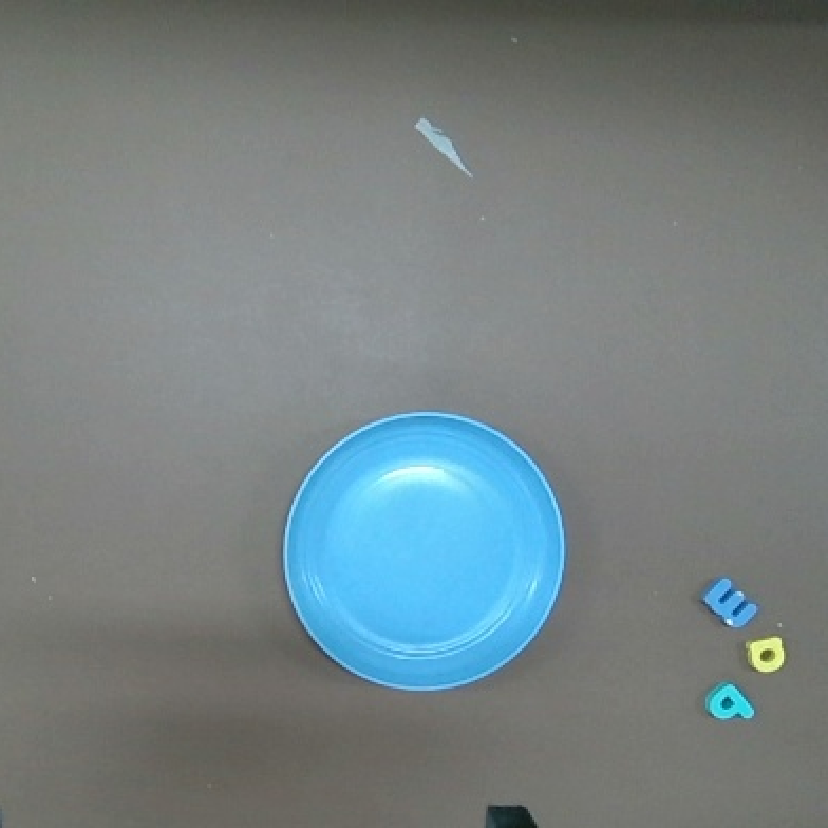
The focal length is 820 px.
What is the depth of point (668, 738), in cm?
61.1
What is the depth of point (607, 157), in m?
0.580
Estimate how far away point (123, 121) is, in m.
0.578
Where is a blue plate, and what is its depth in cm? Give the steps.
Position in the image: (423, 550)
Opposite edges: (284, 551), (565, 551)
Apparent size = 565 - 284 = 281 px
Physical size ≈ 19.7 cm
Depth = focal length * physical size / apparent size = 820 * 19.7 / 281 = 57.5 cm
